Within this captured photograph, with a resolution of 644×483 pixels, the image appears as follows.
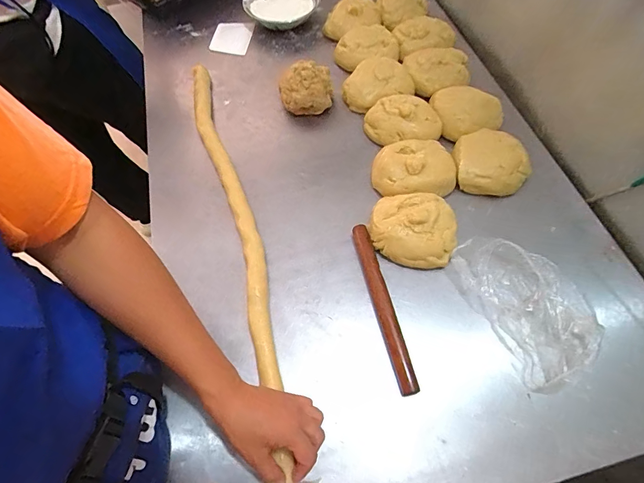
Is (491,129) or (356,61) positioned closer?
(491,129)

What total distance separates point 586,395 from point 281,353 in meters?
0.443

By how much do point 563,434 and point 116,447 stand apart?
1.800 ft

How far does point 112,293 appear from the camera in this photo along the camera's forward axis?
1.260 feet

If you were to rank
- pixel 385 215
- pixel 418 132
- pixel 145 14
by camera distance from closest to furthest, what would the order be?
pixel 385 215 → pixel 418 132 → pixel 145 14

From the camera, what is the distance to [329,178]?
2.365 ft

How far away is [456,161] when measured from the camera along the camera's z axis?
68.8 centimetres

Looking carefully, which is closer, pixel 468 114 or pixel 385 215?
pixel 385 215

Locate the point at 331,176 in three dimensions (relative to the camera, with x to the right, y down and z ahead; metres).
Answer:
(0.019, -0.128, 0.722)

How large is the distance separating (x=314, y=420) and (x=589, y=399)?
39.0 cm

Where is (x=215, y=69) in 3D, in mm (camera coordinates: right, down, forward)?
(-257, -413, 881)

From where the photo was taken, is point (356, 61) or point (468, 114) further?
point (356, 61)

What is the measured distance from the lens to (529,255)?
1.903 feet

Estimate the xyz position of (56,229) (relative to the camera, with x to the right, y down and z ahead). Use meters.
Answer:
(-0.244, -0.011, 0.338)

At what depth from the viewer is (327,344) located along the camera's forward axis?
56.6 cm

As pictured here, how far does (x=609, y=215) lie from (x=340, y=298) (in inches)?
19.60

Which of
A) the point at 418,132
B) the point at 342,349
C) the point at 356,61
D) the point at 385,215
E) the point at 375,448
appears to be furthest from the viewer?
the point at 356,61

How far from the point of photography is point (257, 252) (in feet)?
2.051

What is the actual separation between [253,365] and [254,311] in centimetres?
8.3

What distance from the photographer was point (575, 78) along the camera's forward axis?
808mm

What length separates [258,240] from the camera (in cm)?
63.5

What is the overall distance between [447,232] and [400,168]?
0.145m

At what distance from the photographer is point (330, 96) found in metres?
0.779
